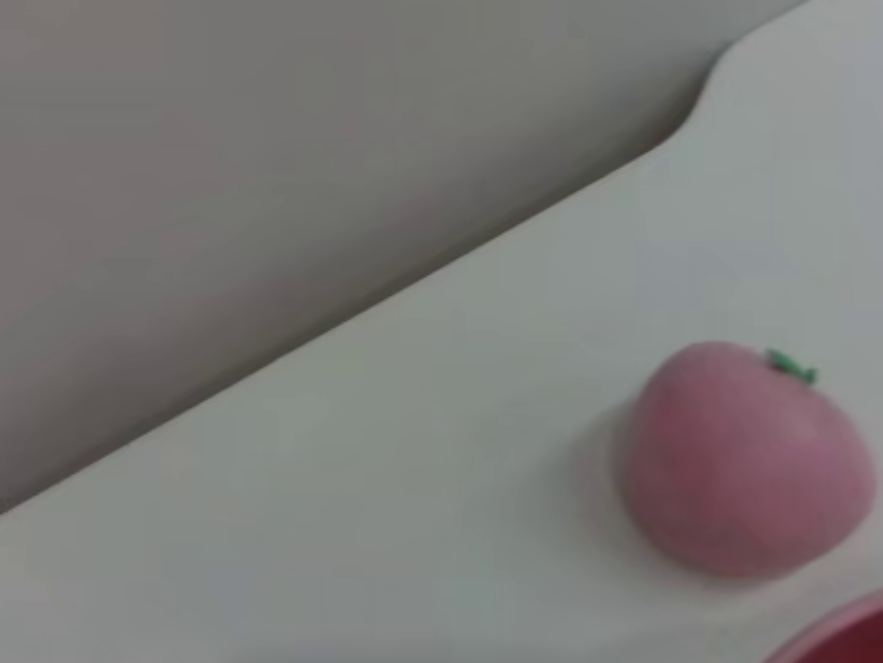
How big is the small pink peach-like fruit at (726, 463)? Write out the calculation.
Real size ≈ 6.2 cm
Endpoints: (634, 408), (846, 536)
Size in the image = √((846 − 634)² + (536 − 408)²) = 248 px
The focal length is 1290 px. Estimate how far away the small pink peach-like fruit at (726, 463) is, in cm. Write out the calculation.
Depth = focal length × real size / size in the image = 1290 × 6.2 / 248 = 32.2 cm
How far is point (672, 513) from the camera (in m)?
0.341
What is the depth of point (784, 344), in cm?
39.2
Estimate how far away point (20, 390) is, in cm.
40.1
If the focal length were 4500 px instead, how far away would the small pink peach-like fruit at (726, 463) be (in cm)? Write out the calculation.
Depth = focal length × real size / size in the image = 4500 × 6.2 / 248 = 112.5 cm
